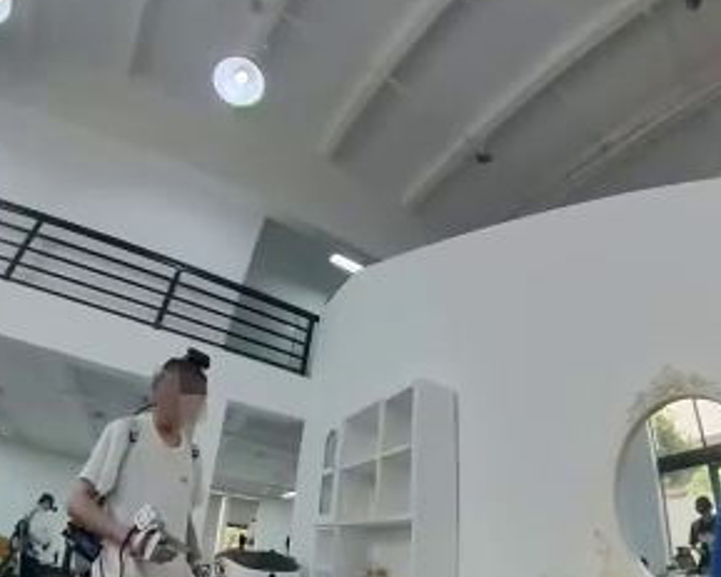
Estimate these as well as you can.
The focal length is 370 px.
does the point at 145,216 exceed 2 metres in distance from the camera
Answer in JSON.
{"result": true}
What depth does the camera see the point at 482,193 at? Answer in m. Answer in JSON.
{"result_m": 5.6}
From the camera's viewpoint, is the point at 697,123 closer in than the point at 375,550? Answer in JSON.
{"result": false}
closest to cam between the point at 707,538 and the point at 642,243? Answer in JSON.
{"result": "point at 707,538"}
distance from camera to the point at 240,211? Answer in m. Answer in JSON.
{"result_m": 4.9}
